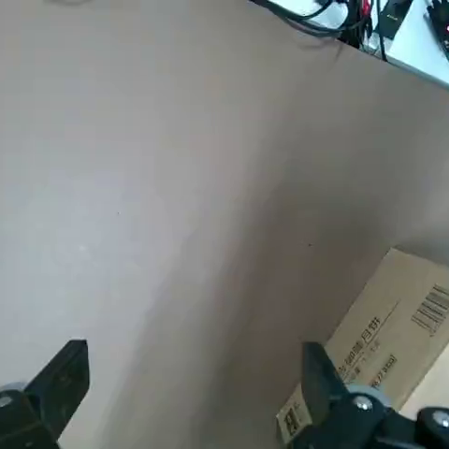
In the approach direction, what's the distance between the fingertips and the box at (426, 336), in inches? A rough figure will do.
10 in

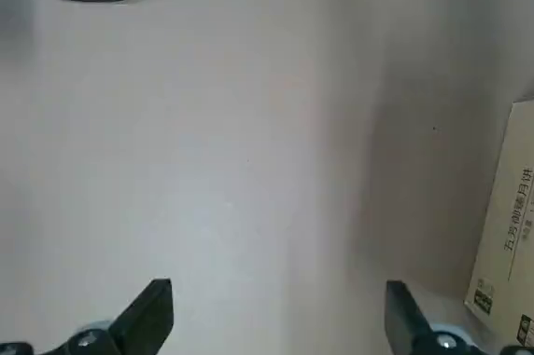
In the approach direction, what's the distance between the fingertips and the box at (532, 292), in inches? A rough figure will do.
11 in

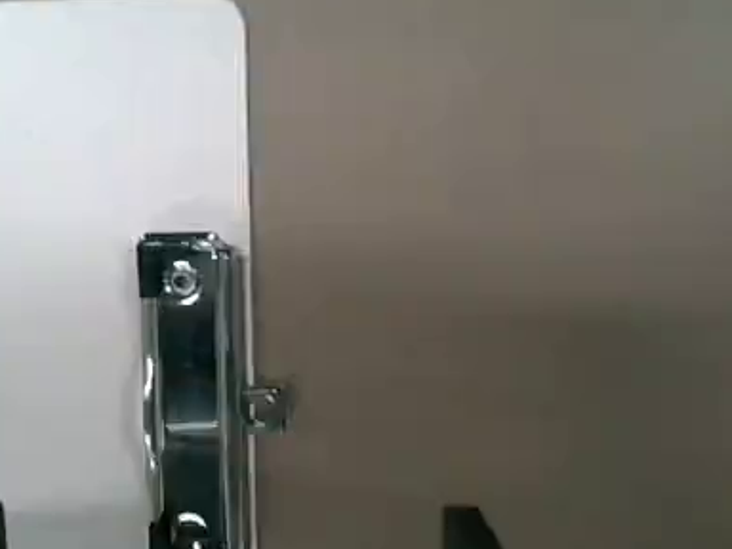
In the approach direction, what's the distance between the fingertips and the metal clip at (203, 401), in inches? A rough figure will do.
2 in

